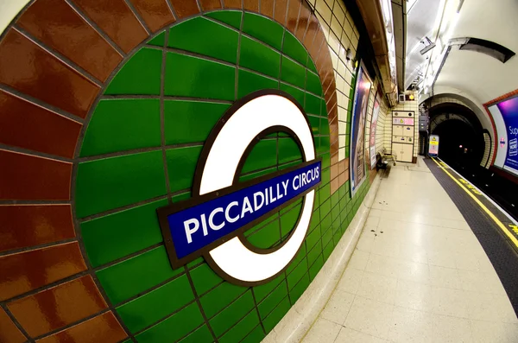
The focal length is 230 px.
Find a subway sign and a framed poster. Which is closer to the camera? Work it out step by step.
Subway sign: pixel (245, 199), depth ~ 80.0 cm
Framed poster: pixel (359, 130), depth ~ 225.3 cm
Compare the depths: 80.0 < 225.3
Closer: subway sign
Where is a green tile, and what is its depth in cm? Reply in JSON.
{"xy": [118, 181], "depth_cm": 55.4}
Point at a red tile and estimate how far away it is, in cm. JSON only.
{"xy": [58, 306], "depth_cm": 52.6}
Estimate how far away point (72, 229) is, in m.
0.517
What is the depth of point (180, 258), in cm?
65.7
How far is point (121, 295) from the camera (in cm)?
59.2
